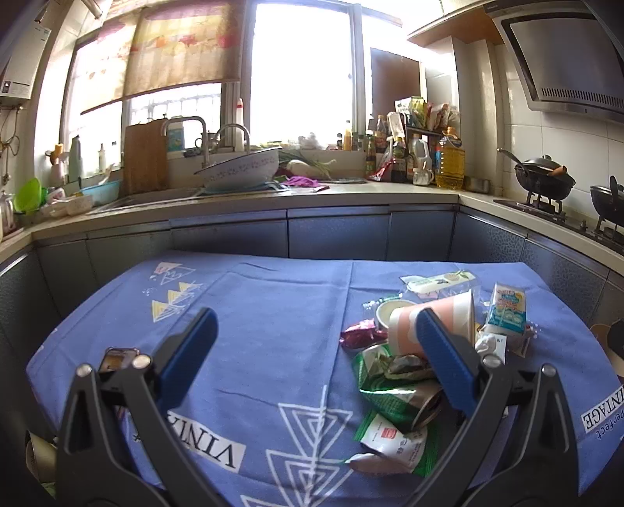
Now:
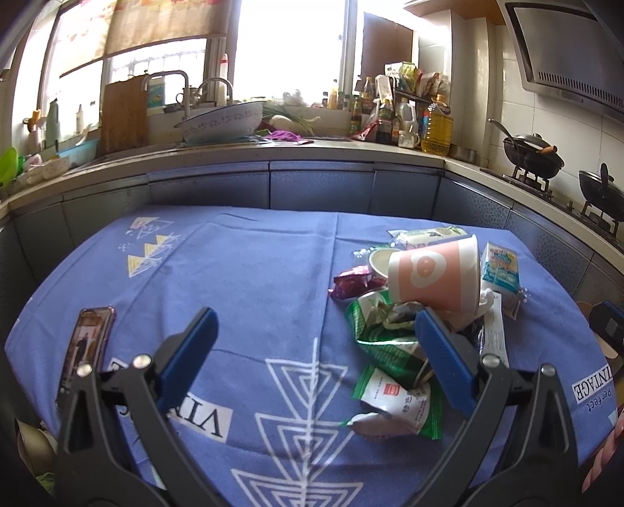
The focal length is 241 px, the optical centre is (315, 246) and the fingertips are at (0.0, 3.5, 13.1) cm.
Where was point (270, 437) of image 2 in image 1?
[277, 470]
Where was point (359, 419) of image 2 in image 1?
[356, 458]
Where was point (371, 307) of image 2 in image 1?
[374, 359]
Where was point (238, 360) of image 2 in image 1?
[253, 403]
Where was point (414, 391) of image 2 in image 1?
[411, 434]
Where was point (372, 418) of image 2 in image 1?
[368, 458]
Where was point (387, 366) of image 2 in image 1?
[386, 412]
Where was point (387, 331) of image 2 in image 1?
[388, 380]
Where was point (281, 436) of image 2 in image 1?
[287, 470]
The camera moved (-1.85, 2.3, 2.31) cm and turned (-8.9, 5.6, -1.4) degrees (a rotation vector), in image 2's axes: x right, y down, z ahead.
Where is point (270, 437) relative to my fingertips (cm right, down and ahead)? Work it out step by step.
Match in image 1: (277, 470)
Lens distortion: too large to triangulate
Depth by eye ≈ 15.3 cm
Right of the camera ≈ -3.8 cm
Down from the camera ≈ 16.1 cm
From the fingertips = (right, down, depth) - fingertips = (-3.8, 16.1, 15.3) - (0.0, 3.5, 13.1) = (-3.8, 12.6, 2.2) cm
Between the fingers? no
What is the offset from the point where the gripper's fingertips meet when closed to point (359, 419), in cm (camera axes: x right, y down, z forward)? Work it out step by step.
Match in image 1: (356, 458)
Lens distortion: significant, but it mostly cancels in the depth
With the camera's turn undone = (356, 458) rotated by (8.9, -5.6, 1.4) degrees = (325, 398)
Parallax in x = 325 - 359 = -34 px
Pixels from centre = 325 - 315 = 10 px
Depth = (focal length · move right - pixels from centre · move ahead) / parallax = (241 · (-1.85) - 10 · 2.31) / (-34) = (-445.85 - 23.1) / (-34) = -468.95 / (-34) = 13.8 cm
Right of the camera ≈ 3.1 cm
Down from the camera ≈ 12.4 cm
From the fingertips = (right, down, depth) - fingertips = (3.1, 12.4, 13.8) - (0.0, 3.5, 13.1) = (3.1, 8.9, 0.7) cm
Between the fingers? no
